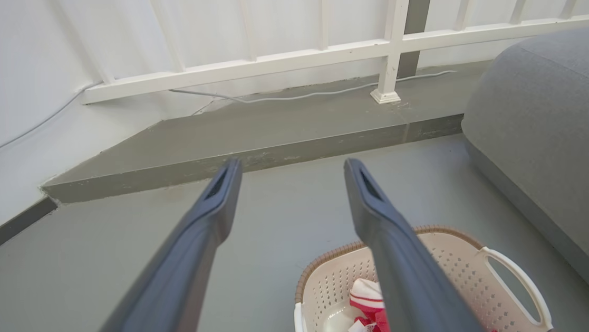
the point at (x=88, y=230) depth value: 0.629 m
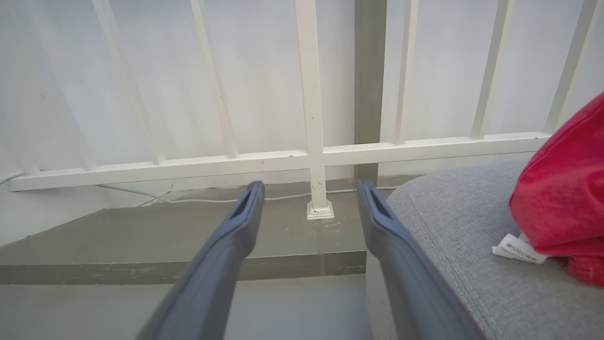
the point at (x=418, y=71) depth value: 0.715 m
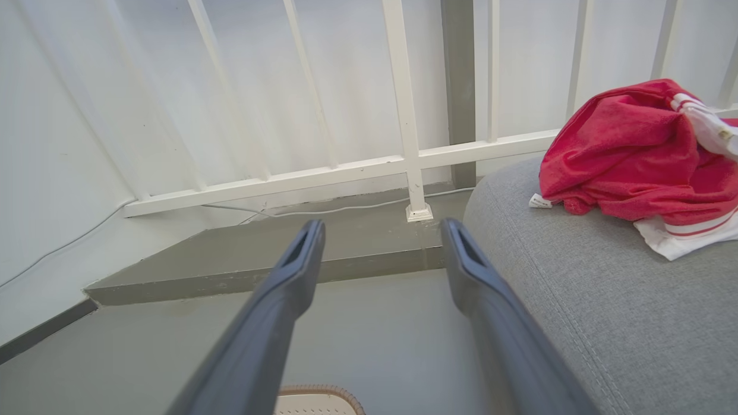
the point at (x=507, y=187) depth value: 0.412 m
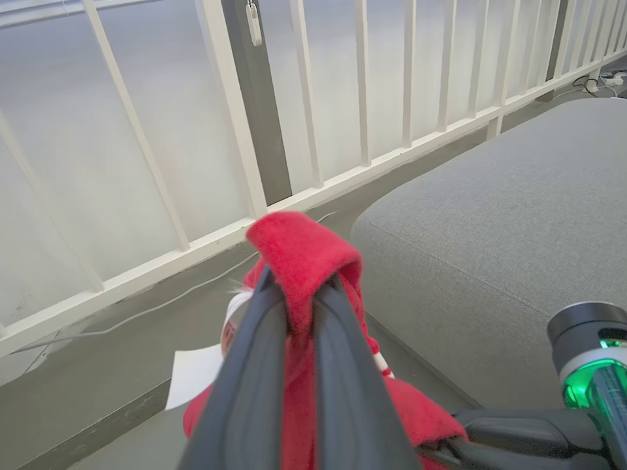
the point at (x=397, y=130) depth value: 1.223 m
